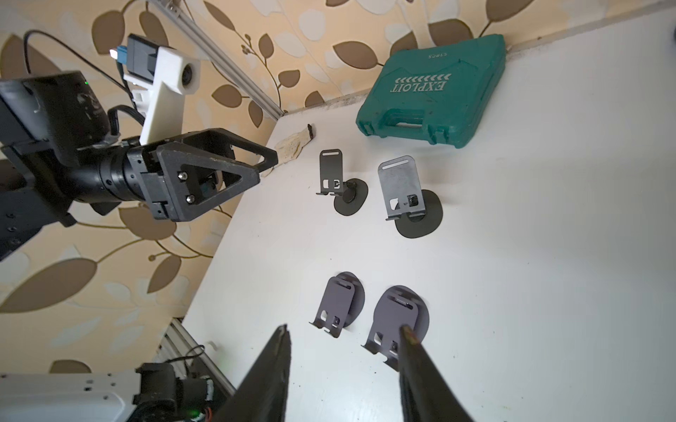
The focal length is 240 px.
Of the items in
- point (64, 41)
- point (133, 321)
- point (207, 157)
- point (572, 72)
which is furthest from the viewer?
point (133, 321)

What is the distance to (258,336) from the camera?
19.88 inches

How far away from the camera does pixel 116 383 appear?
39.9 cm

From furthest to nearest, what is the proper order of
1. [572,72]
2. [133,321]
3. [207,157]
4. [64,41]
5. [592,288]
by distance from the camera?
[133,321], [64,41], [572,72], [592,288], [207,157]

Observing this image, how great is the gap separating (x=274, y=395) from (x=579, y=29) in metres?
0.594

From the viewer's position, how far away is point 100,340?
1.979 feet

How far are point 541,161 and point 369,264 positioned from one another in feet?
0.955

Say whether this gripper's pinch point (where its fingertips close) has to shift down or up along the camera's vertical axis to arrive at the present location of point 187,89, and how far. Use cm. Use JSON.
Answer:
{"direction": "up", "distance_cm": 15.9}

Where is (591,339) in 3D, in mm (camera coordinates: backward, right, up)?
(-240, 252, -126)

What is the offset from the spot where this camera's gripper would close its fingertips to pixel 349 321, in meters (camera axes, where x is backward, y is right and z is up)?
(-0.301, 0.010, -0.129)

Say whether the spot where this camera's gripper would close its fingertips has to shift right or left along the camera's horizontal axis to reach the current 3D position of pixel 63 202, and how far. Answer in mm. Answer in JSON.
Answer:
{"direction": "left", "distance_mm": 290}

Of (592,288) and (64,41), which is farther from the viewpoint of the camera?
(64,41)

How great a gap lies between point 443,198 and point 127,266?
797 millimetres

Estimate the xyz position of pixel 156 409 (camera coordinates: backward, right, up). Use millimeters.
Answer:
(-418, -330, -335)

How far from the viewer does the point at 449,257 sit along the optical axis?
348 mm

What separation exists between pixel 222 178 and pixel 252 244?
0.447 metres

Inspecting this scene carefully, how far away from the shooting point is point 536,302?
0.274m

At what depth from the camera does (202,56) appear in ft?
2.446

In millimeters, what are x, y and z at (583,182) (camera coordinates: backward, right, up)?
(-294, 298, 28)

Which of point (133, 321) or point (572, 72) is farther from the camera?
point (133, 321)

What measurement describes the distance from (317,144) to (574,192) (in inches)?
21.46

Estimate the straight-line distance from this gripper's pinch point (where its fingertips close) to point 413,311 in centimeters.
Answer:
26.8

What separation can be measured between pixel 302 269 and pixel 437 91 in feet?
1.367

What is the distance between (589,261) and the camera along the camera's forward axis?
0.263 metres

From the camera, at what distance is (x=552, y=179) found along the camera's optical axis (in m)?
0.314

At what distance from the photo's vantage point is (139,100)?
0.741 feet
